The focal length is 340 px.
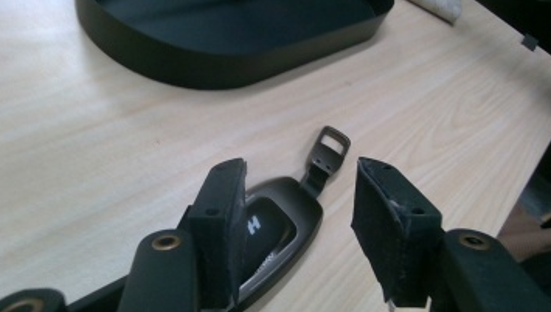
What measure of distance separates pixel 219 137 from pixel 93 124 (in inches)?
2.59

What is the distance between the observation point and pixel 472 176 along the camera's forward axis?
0.252m

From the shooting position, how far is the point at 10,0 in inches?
7.95

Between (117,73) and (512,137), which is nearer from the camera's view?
(117,73)

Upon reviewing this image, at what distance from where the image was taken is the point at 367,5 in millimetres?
366

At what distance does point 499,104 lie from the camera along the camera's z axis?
1.112 feet

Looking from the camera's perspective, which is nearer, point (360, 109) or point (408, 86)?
point (360, 109)

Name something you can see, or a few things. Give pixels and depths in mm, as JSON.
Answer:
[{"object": "car key fob", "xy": [269, 238], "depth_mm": 149}]

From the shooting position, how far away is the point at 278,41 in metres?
0.271

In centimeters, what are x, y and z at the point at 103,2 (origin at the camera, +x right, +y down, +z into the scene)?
(-11.7, -10.4, 22.5)

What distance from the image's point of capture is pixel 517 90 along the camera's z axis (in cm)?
37.5

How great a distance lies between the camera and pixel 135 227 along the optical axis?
14.7cm

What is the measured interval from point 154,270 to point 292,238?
9.7 cm

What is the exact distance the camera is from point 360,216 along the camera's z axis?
95 mm

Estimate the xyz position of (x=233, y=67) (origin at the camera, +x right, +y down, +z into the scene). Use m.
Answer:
(-0.026, -0.054, 0.205)

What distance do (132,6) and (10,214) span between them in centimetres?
16.4

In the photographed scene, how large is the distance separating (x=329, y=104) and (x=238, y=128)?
78 millimetres

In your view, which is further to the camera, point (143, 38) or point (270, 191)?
point (143, 38)
